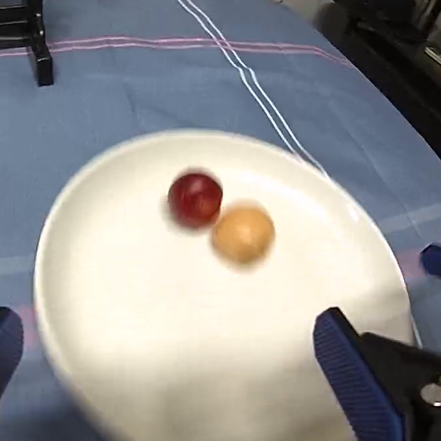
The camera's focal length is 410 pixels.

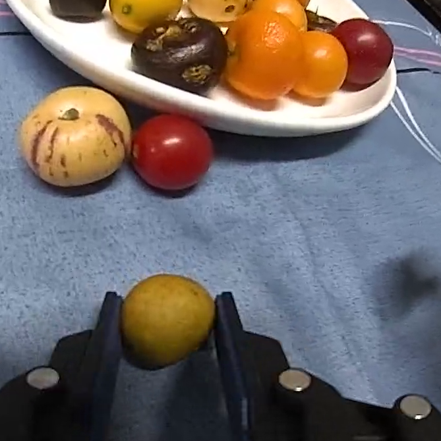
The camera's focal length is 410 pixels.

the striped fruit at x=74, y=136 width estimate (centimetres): 4
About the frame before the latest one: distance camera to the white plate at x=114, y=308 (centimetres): 24
